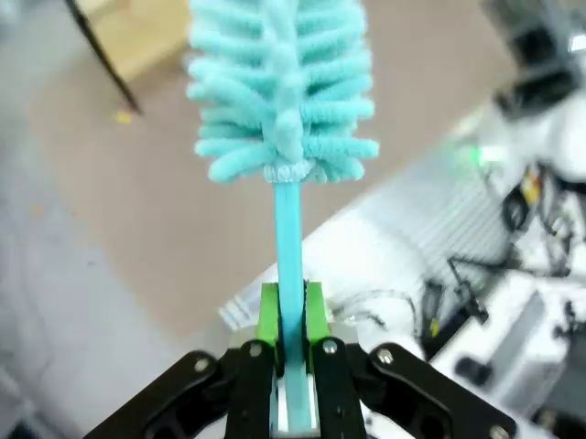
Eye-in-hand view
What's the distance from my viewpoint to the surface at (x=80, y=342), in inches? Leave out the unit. 51.7
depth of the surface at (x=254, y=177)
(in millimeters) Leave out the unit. 619
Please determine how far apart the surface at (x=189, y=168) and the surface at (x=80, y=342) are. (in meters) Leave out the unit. 1.304
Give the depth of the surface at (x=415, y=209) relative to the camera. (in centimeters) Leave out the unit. 87.3
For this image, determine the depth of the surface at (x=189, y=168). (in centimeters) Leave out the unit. 58.8
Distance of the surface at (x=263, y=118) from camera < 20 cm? yes
